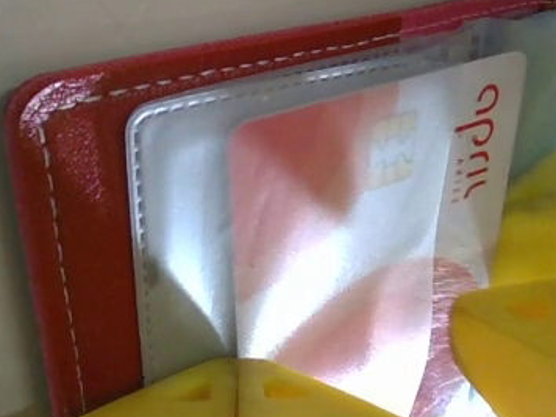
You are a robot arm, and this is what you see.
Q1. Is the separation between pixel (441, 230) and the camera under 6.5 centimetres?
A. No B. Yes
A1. A.

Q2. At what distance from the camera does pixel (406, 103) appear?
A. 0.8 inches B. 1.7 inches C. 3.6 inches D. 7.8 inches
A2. C.

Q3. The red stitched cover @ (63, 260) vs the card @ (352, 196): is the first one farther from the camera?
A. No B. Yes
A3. A.

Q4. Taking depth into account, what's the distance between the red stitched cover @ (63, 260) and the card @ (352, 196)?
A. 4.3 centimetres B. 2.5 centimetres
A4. A.

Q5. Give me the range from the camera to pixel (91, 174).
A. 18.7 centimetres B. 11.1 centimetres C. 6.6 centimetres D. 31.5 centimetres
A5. C.

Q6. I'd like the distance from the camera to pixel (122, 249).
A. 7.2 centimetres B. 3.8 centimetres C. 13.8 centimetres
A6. A.

